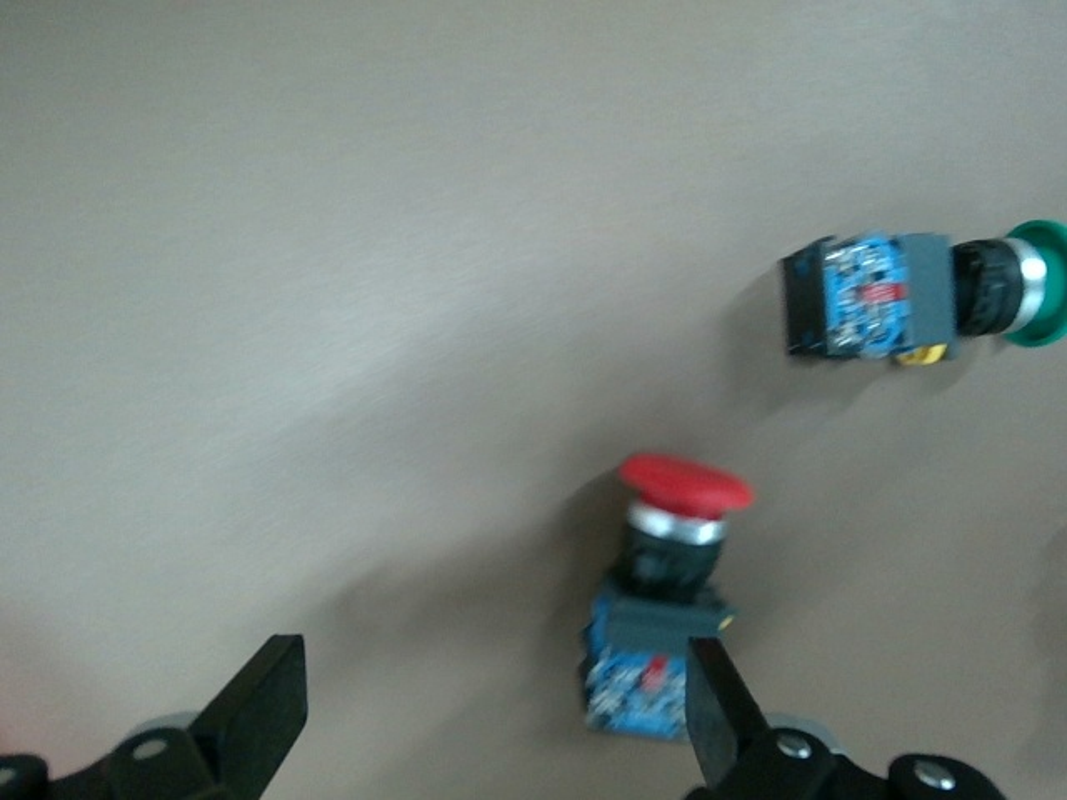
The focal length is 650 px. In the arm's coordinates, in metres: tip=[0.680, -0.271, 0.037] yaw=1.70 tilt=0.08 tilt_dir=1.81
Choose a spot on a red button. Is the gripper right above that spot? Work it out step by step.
Red button: pixel (666, 584)
Where the gripper would land: (495, 588)
Error right in the picture ≈ 0.049 m
Error up in the picture ≈ 0.009 m
Picture right, in the arm's axes = (cos(yaw), sin(yaw)) = (cos(1.70), sin(1.70)) = (-0.129, 0.992)
Picture up, in the arm's axes = (-sin(yaw), cos(yaw)) = (-0.992, -0.129)
Move = error right * picture right + error up * picture up = 0.049 * (-0.129, 0.992) + 0.009 * (-0.992, -0.129) = (-0.015, 0.047) m
New position = tip + move = (0.680, -0.271) + (-0.015, 0.047) = (0.665, -0.224) m
Length of the move = sqrt((-0.015)^2 + 0.047^2) = 0.049 m
Lined up (within 0.02 m)? 0.049 >= 0.02, so no
